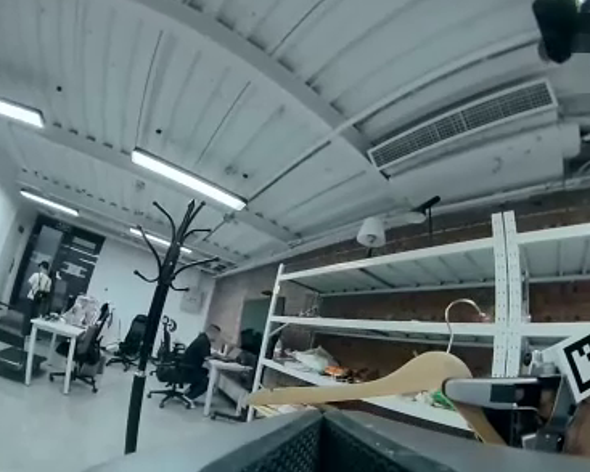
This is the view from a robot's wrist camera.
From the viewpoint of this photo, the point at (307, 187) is 278 cm away.
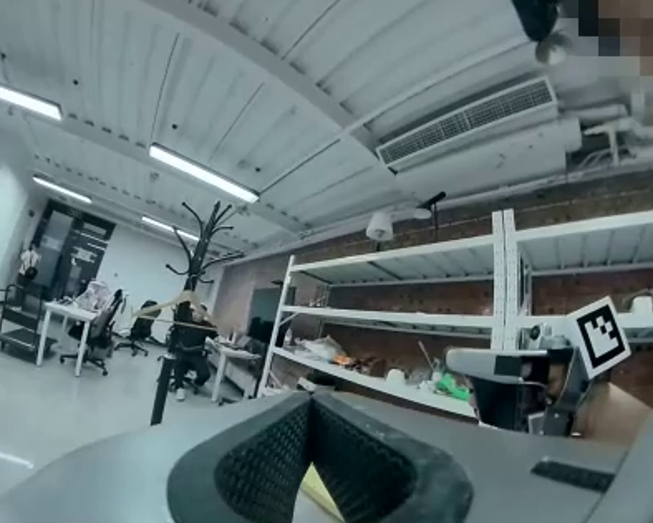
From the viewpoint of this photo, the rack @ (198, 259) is 107 cm away.
